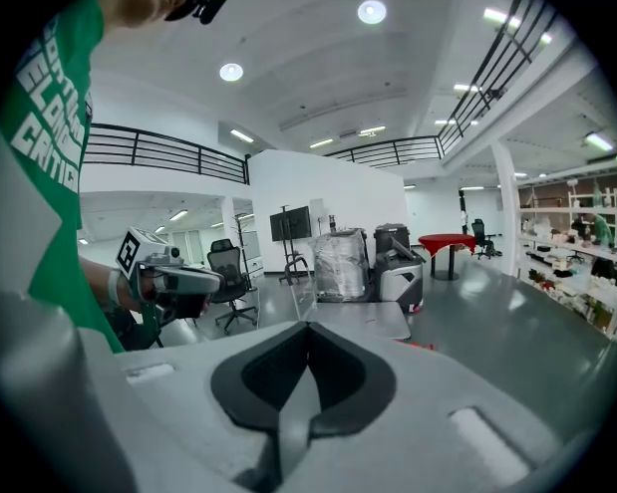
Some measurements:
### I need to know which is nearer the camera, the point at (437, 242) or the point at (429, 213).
The point at (437, 242)

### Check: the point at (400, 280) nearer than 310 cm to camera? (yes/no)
Yes

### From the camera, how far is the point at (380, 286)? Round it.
169 cm

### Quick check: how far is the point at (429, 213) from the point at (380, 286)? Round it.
497 cm

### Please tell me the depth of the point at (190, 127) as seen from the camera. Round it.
265 cm

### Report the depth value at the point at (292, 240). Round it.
366 cm

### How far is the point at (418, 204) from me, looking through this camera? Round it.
482 cm

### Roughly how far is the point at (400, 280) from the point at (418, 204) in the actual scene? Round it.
487 cm

